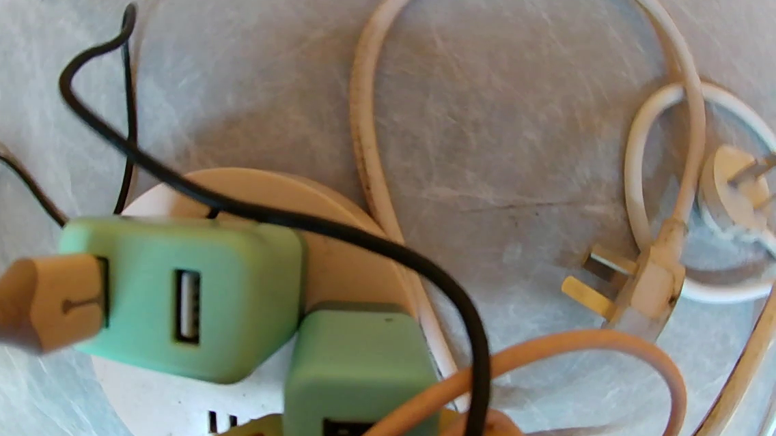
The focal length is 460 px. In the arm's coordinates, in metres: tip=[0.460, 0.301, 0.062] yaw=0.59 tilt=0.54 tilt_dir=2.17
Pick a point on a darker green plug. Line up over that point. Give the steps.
Darker green plug: at (352, 361)
Spot straight below the gripper: (354, 418)
Offset right in the image ~ -0.001 m
Offset up in the image ~ 0.020 m
Image right, in the arm's axes = (cos(yaw), sin(yaw)) = (cos(0.59), sin(0.59)) = (0.831, 0.556)
Image up, in the arm's axes = (-sin(yaw), cos(yaw)) = (-0.556, 0.831)
Move = offset right * image right + offset up * image up = -0.001 * (0.831, 0.556) + 0.020 * (-0.556, 0.831) = (-0.012, 0.016) m
Goal = tip + move = (0.460, 0.301) + (-0.012, 0.016) = (0.448, 0.317) m
Distance to move = sqrt((-0.012)**2 + 0.016**2) = 0.02000 m
Lined up before moving (within 0.02 m)? 0.02000 >= 0.02, so no
